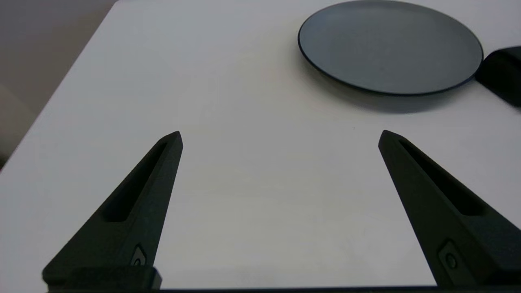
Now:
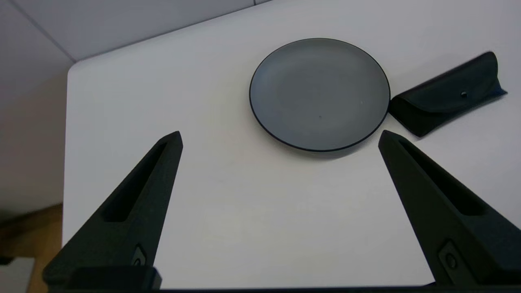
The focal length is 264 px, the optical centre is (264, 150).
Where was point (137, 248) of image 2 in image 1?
on the gripper
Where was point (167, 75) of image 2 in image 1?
[210, 16]
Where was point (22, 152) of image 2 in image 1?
[46, 93]
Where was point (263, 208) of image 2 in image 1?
[284, 147]
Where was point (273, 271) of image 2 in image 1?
[279, 227]
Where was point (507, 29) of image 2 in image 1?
out of view
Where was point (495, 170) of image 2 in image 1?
out of view
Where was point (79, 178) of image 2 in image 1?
[77, 82]
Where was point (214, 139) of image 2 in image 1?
[242, 72]
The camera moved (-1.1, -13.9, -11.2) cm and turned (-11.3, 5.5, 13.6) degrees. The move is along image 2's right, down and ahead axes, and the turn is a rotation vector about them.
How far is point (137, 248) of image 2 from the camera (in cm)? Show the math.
Match in image 1: it moves with the camera, so can't triangulate
Depth ≈ 7.5 cm
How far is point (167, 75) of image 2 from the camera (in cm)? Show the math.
Match in image 1: (210, 16)
Lens distortion: small
Without the rotation = (210, 16) rotated by (11.3, -5.5, -13.6) degrees = (132, -40)
Parallax in y = -40 - 75 = -115 px
Pixels from centre = -40 - 150 = -190 px
Depth = (focal length * move down - pixels from centre * move ahead) / parallax = (264 * (-13.9) - (-190) * (-11.2)) / (-115) = (-3669.6 - 2128) / (-115) = -5797.6 / (-115) = 50.4 cm
